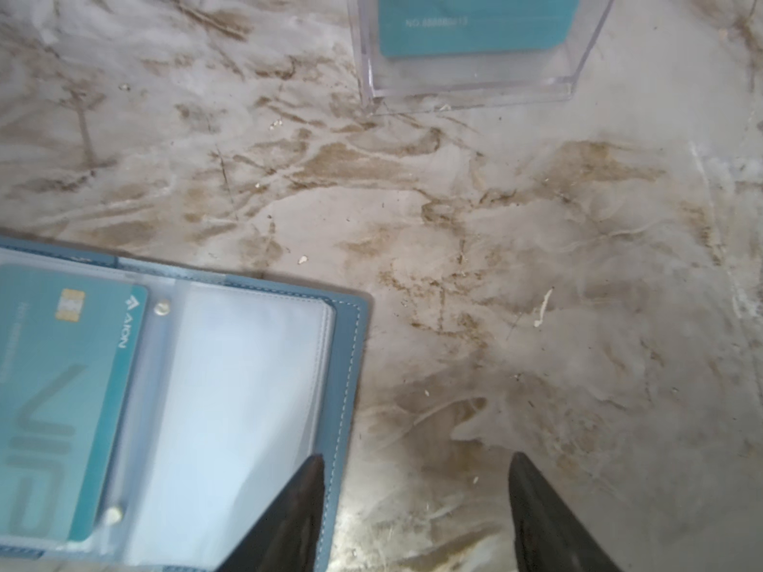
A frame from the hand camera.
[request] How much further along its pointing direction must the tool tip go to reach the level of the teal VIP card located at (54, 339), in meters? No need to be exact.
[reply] about 0.04 meters
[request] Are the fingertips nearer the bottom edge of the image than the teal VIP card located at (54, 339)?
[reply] yes
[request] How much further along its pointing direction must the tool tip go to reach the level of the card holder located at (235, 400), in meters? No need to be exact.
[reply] about 0.03 meters
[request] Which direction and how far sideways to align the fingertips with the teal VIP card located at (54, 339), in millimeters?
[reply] left: 132 millimeters
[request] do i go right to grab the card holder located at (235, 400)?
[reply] no
